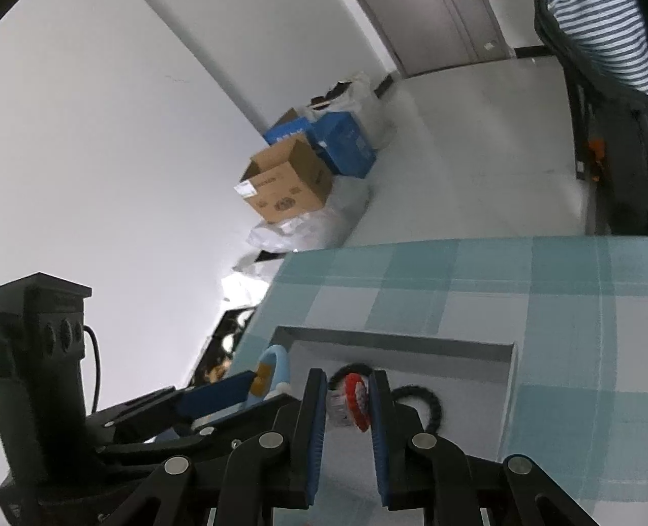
the box near (x=401, y=341) depth (from camera): 186mm
camera-nearest of point (x=400, y=283) and point (x=109, y=253): point (x=400, y=283)
range to point (x=272, y=127): 1276mm
point (x=425, y=260) depth: 294mm
